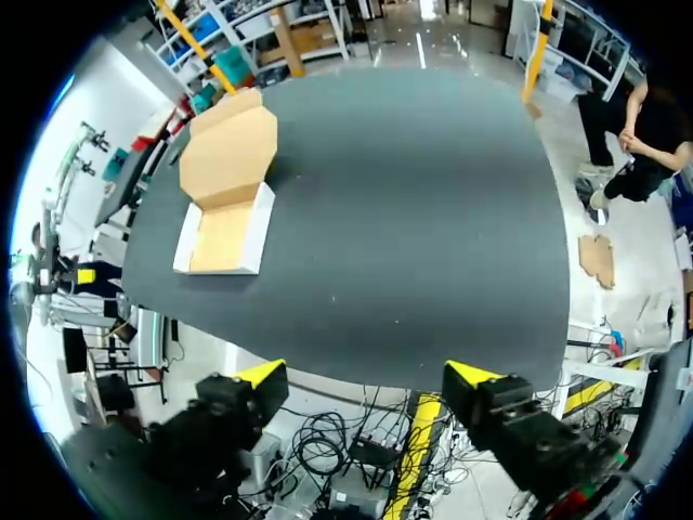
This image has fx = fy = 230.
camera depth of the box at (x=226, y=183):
32 centimetres
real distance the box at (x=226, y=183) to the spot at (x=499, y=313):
47 centimetres
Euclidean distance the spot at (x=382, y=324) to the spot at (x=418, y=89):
49 centimetres
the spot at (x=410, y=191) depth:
31 centimetres
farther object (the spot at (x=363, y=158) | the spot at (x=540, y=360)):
the spot at (x=363, y=158)
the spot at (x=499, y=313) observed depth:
25 centimetres
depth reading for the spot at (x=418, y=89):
36 centimetres
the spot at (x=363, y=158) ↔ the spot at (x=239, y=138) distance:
22 centimetres
